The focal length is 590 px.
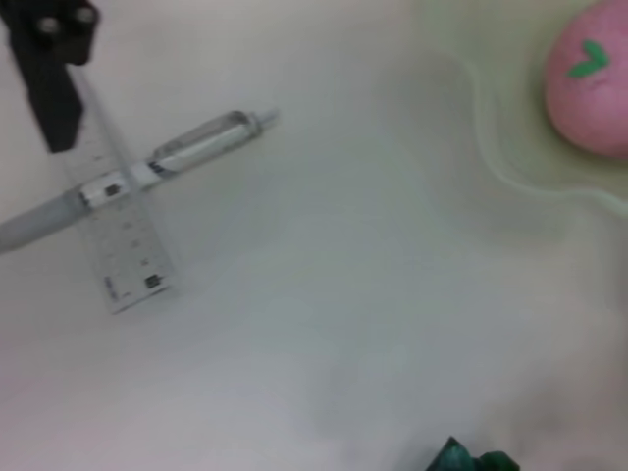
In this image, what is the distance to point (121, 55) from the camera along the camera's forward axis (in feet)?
0.981

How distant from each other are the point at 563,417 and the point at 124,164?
8.45 inches

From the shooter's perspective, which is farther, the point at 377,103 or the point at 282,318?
the point at 377,103

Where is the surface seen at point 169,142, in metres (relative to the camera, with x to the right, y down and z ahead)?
(-0.069, -0.043, 0.270)

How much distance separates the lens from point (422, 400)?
235 mm

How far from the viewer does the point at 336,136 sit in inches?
11.03

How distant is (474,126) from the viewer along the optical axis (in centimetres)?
28.1

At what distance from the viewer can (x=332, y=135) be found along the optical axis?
11.04 inches

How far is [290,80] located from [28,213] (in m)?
0.135

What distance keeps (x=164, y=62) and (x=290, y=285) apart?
5.23 inches

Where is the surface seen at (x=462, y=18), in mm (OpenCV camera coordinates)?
(71, -109, 298)

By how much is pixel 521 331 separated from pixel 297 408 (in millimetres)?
96

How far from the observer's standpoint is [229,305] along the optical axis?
0.250 meters

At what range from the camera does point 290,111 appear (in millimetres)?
286

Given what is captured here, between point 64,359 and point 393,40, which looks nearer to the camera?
point 64,359

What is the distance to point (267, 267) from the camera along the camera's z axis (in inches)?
10.09

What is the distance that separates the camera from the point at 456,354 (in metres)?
0.241

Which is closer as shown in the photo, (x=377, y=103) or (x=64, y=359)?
(x=64, y=359)

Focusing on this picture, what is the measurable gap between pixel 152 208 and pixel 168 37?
0.312 feet

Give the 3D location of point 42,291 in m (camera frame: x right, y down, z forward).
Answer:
(-0.118, 0.023, 0.254)
